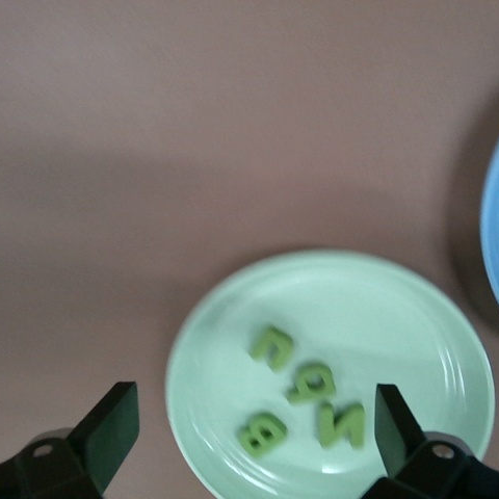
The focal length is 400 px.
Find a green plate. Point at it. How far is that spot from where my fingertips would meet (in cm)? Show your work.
Where the fingertips would meet: at (256, 406), depth ≈ 16.4 cm
Green plate: at (363, 317), depth ≈ 24.9 cm
Forward = object depth − fingertip depth = 24.9 − 16.4 = 8.5 cm
Right of the fingertips ≈ 6.1 cm
Down from the fingertips ≈ -2.3 cm
Straight-line distance = √(forward² + right² + down²) = √(8.5² + 6.1² + (-2.3)²) = 10.7 cm
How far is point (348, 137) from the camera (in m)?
0.233
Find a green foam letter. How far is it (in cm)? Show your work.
Position in the image: (314, 379)
Edges: (294, 385), (332, 378)
Span in the image = √((332 − 294)² + (385 − 378)²) = 39 px
Physical span ≈ 2.5 cm
Depth = focal length × physical span / span in the image = 400 × 2.5 / 39 = 25.6 cm
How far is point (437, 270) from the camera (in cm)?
24.6
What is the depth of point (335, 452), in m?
0.275
